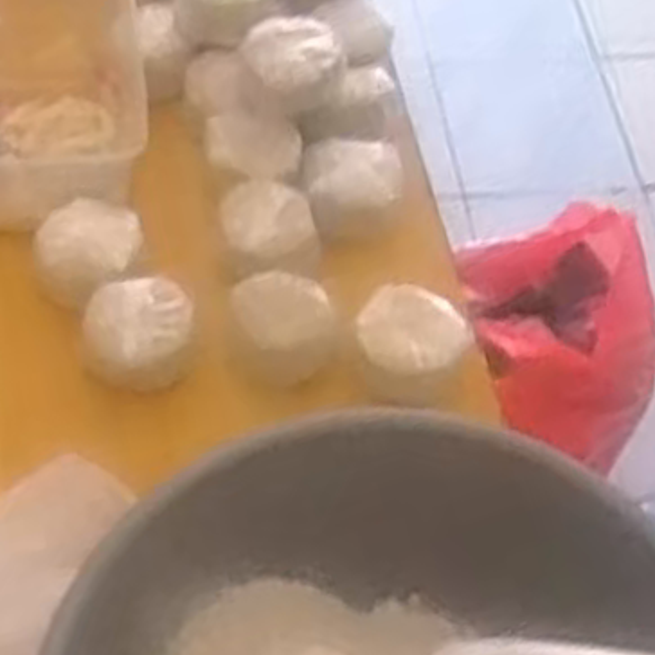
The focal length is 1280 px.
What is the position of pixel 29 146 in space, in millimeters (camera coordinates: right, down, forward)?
(-237, -144, 1016)

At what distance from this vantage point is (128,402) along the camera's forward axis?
92.1 centimetres

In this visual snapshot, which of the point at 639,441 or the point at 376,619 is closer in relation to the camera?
the point at 376,619

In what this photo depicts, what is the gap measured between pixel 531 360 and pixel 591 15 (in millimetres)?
1043

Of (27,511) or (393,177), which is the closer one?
(27,511)

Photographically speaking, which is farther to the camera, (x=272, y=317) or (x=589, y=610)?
(x=272, y=317)

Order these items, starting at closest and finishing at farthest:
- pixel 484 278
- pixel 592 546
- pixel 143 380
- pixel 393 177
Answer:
pixel 592 546 → pixel 143 380 → pixel 393 177 → pixel 484 278

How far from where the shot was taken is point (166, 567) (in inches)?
29.02

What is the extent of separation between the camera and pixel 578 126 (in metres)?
2.280

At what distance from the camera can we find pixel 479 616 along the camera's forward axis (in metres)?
0.810

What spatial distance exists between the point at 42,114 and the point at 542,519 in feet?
1.764

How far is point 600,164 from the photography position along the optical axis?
7.356 feet

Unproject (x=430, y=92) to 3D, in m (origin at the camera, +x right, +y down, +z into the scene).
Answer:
(0.183, -0.417, 2.274)

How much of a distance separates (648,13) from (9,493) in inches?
68.94

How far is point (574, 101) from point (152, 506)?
5.676 ft

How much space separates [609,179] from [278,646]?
1.619m

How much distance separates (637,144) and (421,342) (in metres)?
1.397

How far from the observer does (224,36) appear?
1.075 metres

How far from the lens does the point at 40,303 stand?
952mm

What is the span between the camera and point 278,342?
0.926m

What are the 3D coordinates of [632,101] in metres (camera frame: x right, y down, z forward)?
(0.520, -0.385, 2.190)

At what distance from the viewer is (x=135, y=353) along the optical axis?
35.93 inches

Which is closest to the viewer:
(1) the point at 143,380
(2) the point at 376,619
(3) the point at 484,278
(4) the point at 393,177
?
(2) the point at 376,619
